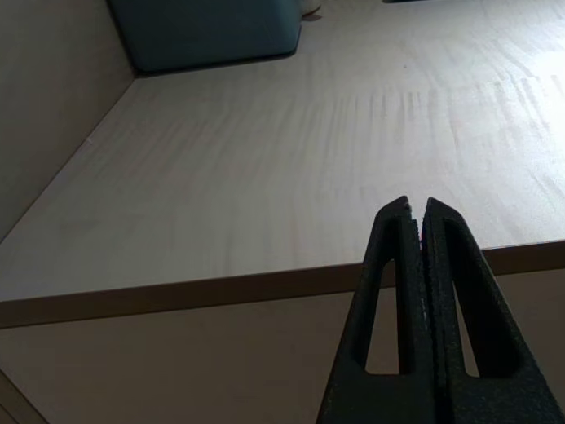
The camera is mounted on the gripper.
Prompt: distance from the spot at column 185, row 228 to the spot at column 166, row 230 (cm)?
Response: The vector from the spot at column 185, row 228 to the spot at column 166, row 230 has a length of 1.3cm.

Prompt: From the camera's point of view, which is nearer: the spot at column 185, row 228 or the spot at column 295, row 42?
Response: Weighing the spot at column 185, row 228 against the spot at column 295, row 42 for camera distance, the nearer is the spot at column 185, row 228.

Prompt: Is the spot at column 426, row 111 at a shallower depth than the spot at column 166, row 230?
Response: no

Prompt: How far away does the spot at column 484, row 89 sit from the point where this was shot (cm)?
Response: Looking through the camera, the spot at column 484, row 89 is about 40.3cm away.

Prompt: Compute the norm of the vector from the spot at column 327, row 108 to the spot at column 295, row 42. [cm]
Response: The spot at column 295, row 42 lies at a distance from the spot at column 327, row 108 of about 14.9cm.

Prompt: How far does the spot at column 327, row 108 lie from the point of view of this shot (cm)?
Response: The spot at column 327, row 108 is at a depth of 42.7cm.

